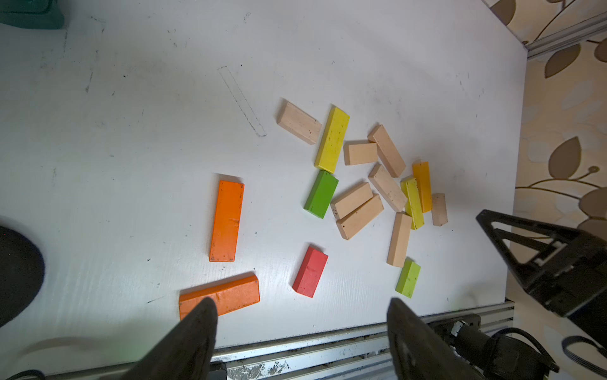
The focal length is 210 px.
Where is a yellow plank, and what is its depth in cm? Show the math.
Location: (332, 143)
Endpoints: (323, 169), (342, 110)
Apparent span = sqrt((342 - 323)**2 + (169 - 110)**2) = 62 px
Real span ~ 8.8 cm
Distance from the camera = focal length * real span / apparent span = 210 * 8.8 / 62 = 29.8 cm
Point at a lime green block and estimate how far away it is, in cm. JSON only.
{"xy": [405, 287], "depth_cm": 38.7}
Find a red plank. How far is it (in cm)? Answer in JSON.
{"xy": [315, 260], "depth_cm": 30.1}
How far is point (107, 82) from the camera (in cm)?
20.8
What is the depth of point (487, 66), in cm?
52.7
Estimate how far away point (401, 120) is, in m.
0.39
